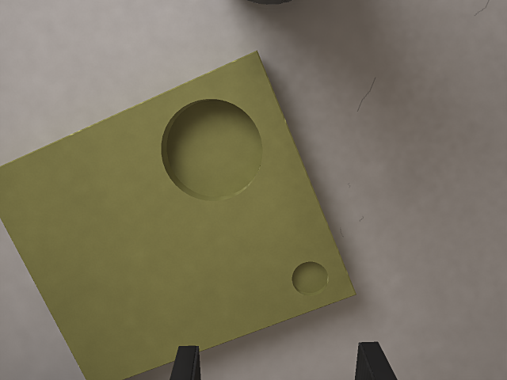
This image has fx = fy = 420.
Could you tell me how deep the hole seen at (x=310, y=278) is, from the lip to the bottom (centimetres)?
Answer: 0.3
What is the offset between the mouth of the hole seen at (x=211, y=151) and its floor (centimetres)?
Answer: 0.9
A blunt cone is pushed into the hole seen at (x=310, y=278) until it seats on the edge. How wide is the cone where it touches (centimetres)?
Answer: 1.6
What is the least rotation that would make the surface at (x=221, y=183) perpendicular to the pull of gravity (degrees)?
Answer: 0
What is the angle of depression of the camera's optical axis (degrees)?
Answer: 79
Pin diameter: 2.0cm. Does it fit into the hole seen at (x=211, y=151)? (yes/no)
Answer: yes
